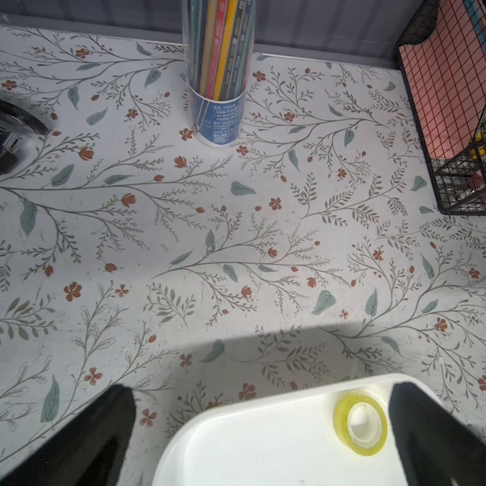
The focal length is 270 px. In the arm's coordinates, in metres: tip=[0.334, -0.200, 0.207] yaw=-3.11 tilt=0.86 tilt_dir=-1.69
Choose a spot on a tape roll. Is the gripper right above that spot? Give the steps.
Tape roll: pixel (360, 417)
Where the gripper would land: (225, 371)
Error right in the image ≈ 0.139 m
Error up in the image ≈ -0.041 m
Image right, in the arm's axes = (cos(yaw), sin(yaw)) = (cos(-3.11), sin(-3.11)) = (-1.000, -0.032)
Image up, in the arm's axes = (-sin(yaw), cos(yaw)) = (0.032, -1.000)
Move = error right × image right + error up × image up = 0.139 × (-1.000, -0.032) + (-0.041) × (0.032, -1.000) = (-0.140, 0.037) m
Goal = tip + move = (0.334, -0.200) + (-0.140, 0.037) = (0.194, -0.163) m
Distance to move = √((-0.140)² + 0.037²) = 0.145 m
Lined up (within 0.02 m)? 0.145 ≥ 0.02, so no
